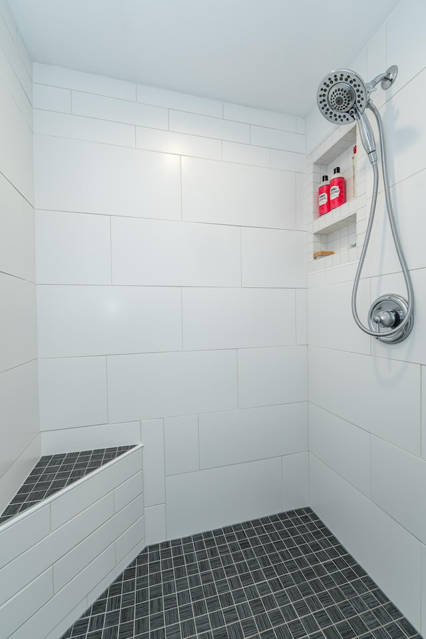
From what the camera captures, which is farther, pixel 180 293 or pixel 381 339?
pixel 180 293

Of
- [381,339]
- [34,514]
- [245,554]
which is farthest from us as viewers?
[245,554]

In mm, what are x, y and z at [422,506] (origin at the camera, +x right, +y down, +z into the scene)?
(636, 569, 860)

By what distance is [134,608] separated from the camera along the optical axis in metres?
0.97

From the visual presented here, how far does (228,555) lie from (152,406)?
688 mm

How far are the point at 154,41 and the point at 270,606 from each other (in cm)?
204

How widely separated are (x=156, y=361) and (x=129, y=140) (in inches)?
37.4

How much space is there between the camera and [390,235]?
96cm

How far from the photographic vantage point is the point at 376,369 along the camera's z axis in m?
1.04

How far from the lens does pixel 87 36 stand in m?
1.01

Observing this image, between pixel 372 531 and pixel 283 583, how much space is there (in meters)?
0.38

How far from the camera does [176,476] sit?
49.9 inches

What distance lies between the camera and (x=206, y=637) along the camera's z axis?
0.88 m

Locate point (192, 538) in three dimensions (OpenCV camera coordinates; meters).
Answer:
(-0.09, 0.98, 1.27)

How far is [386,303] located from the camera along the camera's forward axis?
978 millimetres

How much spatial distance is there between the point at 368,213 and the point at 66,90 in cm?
128

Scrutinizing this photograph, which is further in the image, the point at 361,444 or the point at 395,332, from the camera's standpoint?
the point at 361,444

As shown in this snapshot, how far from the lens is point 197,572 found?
110 cm

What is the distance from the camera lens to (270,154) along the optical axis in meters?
1.38

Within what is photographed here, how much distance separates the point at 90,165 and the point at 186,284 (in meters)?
0.62

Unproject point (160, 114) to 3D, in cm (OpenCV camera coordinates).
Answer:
(-23, -90, 124)

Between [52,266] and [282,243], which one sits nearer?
[52,266]

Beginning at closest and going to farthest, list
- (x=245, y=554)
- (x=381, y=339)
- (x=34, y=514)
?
(x=34, y=514)
(x=381, y=339)
(x=245, y=554)
